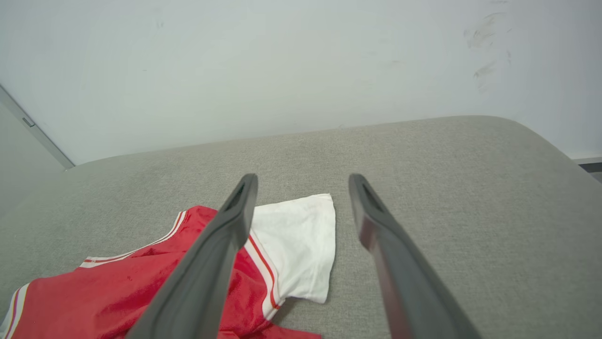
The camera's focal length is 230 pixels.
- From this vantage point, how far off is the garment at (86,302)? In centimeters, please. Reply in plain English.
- Looking through the camera, the garment at (86,302) is about 21.4 cm away.
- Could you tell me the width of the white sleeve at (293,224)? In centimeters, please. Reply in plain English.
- The real width of the white sleeve at (293,224) is roughly 7.7 cm.
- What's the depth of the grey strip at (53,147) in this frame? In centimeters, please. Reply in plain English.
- The distance between the lens and the grey strip at (53,147) is 82.9 cm.
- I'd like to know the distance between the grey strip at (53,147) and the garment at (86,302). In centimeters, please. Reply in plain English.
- The direct distance between the grey strip at (53,147) and the garment at (86,302) works out to 97.6 cm.
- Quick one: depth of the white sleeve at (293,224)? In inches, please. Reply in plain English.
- In camera coordinates, the white sleeve at (293,224) has a depth of 10.9 in.
